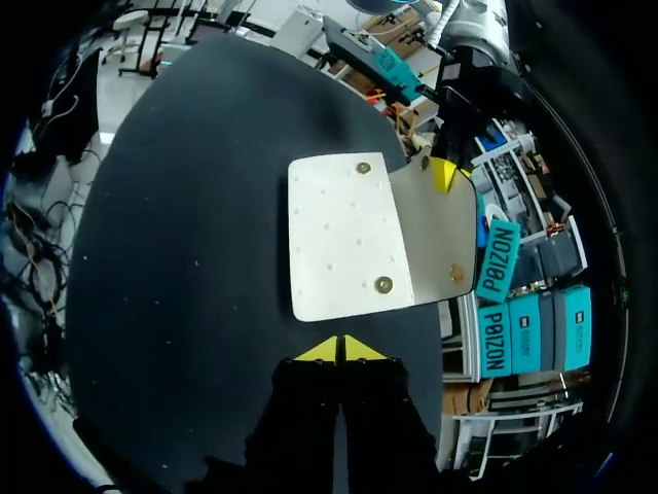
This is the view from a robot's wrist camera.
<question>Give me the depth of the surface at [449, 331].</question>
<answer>about 115.6 cm</answer>
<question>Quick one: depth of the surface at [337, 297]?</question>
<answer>about 21.8 cm</answer>
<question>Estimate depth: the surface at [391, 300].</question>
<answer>about 21.4 cm</answer>
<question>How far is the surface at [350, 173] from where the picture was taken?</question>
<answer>about 25.9 cm</answer>
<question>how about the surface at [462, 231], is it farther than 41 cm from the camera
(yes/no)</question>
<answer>no</answer>
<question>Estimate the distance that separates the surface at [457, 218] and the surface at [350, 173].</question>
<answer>about 13.9 cm</answer>
